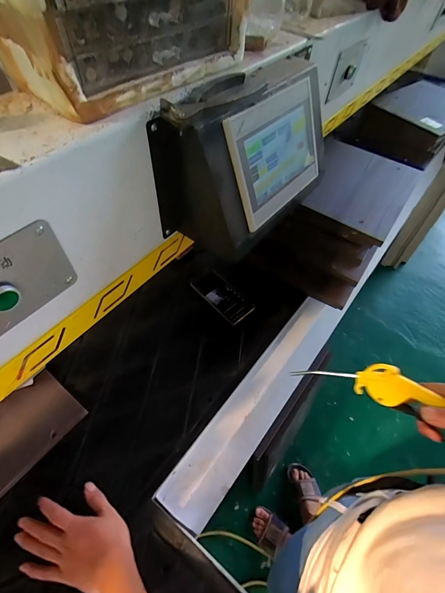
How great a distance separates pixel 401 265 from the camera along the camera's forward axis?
205.9 cm

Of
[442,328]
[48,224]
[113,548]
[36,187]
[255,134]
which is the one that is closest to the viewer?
[36,187]

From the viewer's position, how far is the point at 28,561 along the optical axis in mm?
461

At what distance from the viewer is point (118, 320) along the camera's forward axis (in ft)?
2.328

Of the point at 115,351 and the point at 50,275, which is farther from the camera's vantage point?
the point at 115,351

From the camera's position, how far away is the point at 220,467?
0.602 metres

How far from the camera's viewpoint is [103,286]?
0.426m

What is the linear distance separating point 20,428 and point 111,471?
0.604ft

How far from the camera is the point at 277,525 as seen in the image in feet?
3.766

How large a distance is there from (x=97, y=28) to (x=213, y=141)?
0.476 feet

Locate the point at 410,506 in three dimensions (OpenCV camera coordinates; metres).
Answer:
(0.212, 0.236, 0.340)

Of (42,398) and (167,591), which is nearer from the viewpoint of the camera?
(167,591)

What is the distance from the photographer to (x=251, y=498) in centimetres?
125.1

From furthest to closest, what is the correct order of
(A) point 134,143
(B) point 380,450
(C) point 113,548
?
(B) point 380,450
(C) point 113,548
(A) point 134,143

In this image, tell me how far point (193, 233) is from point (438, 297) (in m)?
2.031

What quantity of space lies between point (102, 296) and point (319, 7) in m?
0.649

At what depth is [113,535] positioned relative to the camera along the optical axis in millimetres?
461

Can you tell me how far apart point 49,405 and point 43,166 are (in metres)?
0.478

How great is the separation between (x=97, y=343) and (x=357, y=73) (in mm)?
900

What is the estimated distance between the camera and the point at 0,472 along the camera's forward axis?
507mm

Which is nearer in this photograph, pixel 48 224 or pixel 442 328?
pixel 48 224

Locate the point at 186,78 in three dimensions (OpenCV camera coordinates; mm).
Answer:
(-43, -259, 359)

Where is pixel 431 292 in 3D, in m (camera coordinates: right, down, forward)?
(1.346, -0.025, 1.945)
